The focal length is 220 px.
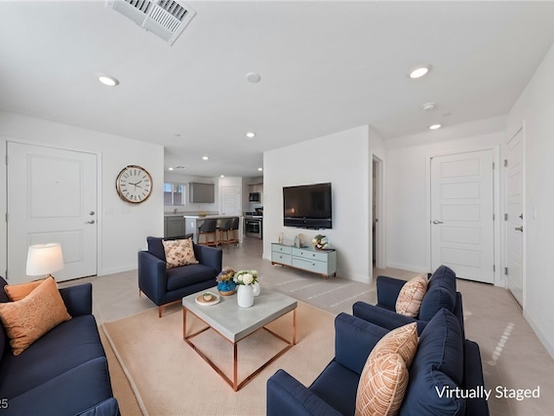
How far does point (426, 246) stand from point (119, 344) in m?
4.68

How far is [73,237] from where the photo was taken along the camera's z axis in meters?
3.44

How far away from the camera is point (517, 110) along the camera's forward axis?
2.84m

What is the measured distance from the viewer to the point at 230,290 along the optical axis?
6.95ft

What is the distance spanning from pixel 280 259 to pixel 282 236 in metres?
0.52

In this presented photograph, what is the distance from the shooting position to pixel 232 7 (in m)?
1.41

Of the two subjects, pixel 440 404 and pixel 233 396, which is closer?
pixel 440 404

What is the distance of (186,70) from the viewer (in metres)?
2.05

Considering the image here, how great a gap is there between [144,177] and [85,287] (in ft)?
9.68

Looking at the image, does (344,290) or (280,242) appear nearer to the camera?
(344,290)

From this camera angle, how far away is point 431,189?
413cm

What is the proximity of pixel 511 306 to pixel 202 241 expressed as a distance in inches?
253

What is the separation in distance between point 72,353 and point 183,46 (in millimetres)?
2223

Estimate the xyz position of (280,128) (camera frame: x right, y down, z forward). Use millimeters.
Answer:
(38, -1290, 3639)

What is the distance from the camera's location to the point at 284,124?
3.47 metres

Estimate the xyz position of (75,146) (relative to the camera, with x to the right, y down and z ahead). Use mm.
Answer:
(-3258, -983, 3425)

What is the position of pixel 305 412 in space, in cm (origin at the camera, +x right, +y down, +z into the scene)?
(10, 75, 83)

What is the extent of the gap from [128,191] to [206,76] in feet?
9.69

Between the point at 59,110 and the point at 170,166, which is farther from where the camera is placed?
the point at 170,166

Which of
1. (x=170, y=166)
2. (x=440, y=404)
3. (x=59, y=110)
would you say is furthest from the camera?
(x=170, y=166)

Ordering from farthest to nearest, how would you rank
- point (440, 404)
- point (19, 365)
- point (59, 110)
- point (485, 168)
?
point (485, 168)
point (59, 110)
point (19, 365)
point (440, 404)

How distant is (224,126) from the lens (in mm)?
3485

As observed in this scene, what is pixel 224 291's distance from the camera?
2.11 meters
